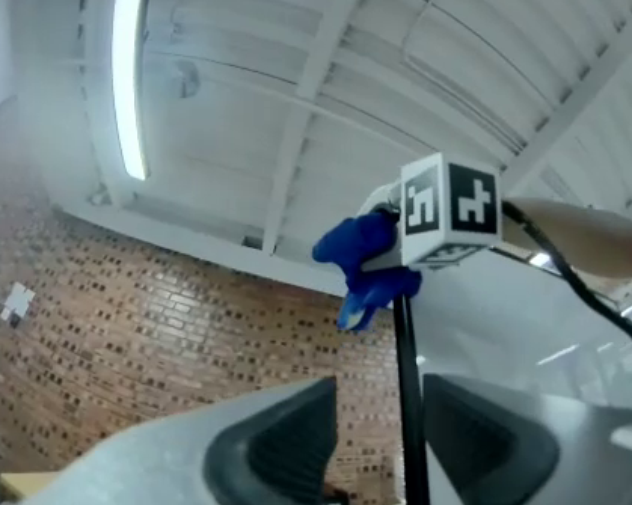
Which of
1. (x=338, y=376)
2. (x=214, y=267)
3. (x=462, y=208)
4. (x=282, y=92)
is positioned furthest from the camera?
(x=214, y=267)

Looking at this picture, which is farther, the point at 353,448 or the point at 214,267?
the point at 214,267

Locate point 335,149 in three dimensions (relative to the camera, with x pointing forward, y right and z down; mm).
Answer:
(1529, 116, -714)

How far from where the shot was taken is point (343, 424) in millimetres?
1348

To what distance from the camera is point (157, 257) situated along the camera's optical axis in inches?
73.72

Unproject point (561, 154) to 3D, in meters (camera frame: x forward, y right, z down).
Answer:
(0.984, 1.697, -0.770)

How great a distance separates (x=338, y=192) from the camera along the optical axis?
1769mm

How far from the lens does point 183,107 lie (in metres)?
1.449

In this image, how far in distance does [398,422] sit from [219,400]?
129.2 cm

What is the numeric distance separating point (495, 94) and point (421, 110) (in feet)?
1.593

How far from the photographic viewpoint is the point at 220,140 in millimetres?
1610

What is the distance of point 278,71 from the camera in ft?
3.950

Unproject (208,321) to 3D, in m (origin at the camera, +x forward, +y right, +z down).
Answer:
(1.654, -0.813, 0.501)

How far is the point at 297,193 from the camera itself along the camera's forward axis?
1.852m

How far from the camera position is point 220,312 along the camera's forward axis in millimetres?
1715

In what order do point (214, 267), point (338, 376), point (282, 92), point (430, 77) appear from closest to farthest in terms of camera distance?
point (430, 77) → point (282, 92) → point (338, 376) → point (214, 267)

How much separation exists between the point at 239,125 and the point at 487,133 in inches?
66.18

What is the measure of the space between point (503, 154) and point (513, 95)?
1.372ft

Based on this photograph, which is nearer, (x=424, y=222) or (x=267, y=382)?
(x=424, y=222)

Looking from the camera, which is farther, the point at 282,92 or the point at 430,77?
the point at 282,92

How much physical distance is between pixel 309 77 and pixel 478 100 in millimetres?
1034

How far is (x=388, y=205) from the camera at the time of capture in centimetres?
28.8

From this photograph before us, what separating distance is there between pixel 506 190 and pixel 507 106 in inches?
22.95
